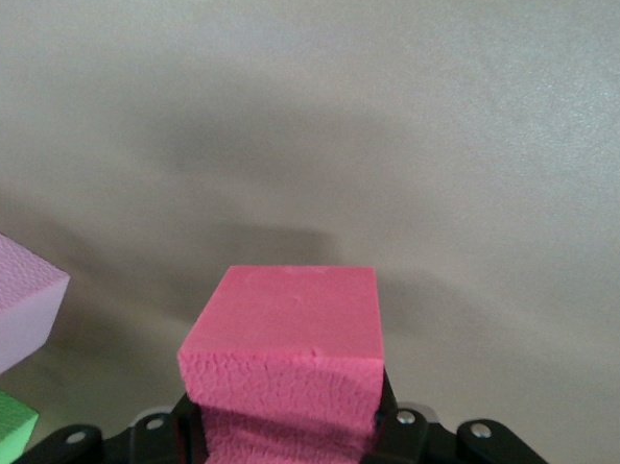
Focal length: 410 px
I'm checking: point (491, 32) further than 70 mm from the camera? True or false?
true

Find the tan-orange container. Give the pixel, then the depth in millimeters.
I can't tell, because I don't see any tan-orange container.

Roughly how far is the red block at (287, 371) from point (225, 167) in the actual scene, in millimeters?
Approximately 134 mm.

